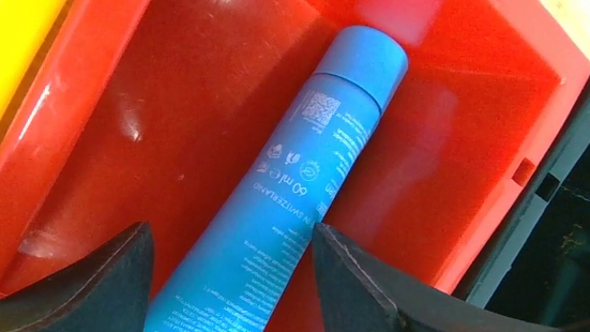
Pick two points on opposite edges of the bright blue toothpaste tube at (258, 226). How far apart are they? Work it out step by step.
Physical size ≈ 2.8 cm
Opposite edges: (223, 207), (305, 252)
Size in the image = sqrt((305 - 223)^2 + (252 - 207)^2) = 94 px
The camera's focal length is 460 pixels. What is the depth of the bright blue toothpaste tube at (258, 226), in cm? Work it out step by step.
Distance = focal length * physical size / size in the image = 460 * 2.8 / 94 = 13.7 cm
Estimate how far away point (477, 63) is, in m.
0.126
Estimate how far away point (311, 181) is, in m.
0.137
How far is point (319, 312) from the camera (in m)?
0.141
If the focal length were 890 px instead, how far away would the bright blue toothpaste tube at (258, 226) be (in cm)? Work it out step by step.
Distance = focal length * physical size / size in the image = 890 * 2.8 / 94 = 26.5 cm
